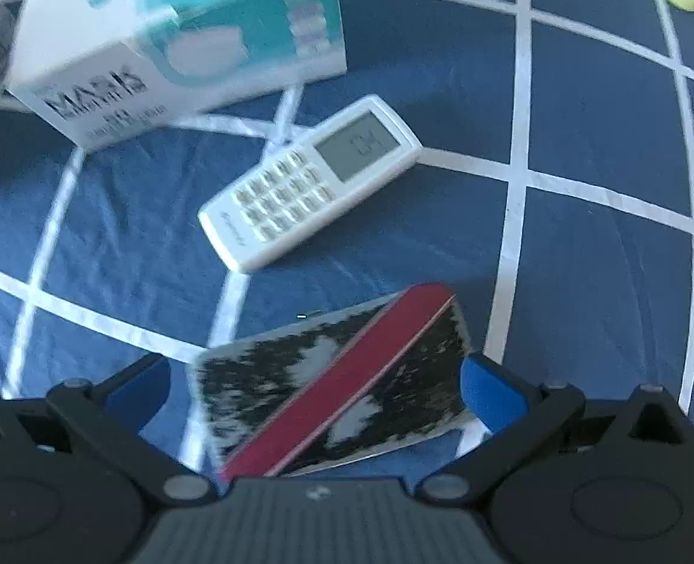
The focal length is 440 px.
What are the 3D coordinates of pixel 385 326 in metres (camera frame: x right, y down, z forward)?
(0.020, 0.023, 0.233)

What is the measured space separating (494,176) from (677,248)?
152 mm

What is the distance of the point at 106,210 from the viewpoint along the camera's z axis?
278 mm

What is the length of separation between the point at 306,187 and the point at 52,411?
197mm

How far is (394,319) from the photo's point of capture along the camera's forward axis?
23.4cm

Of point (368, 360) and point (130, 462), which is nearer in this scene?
point (130, 462)

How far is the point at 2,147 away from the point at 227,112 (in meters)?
0.229

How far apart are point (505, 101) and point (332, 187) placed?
142mm

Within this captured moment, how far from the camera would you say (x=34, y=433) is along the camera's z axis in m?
0.072

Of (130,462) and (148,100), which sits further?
(148,100)

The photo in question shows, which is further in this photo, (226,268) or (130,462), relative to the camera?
(226,268)

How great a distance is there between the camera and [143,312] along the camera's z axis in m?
0.264

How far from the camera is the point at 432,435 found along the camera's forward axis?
22.5 cm

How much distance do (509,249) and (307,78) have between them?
0.175 meters

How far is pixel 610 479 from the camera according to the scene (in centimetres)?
5.5

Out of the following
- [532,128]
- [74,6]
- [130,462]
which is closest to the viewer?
[130,462]

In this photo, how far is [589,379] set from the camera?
0.799 ft

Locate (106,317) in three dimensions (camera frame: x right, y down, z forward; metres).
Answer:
(-0.160, 0.026, 0.265)

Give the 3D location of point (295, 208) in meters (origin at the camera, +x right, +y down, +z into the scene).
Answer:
(-0.029, -0.042, 0.248)

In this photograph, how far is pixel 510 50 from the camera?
0.284 meters

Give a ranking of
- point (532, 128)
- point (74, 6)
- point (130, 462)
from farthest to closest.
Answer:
point (532, 128) > point (74, 6) > point (130, 462)

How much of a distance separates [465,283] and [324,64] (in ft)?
0.549

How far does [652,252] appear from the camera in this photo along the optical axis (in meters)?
0.254
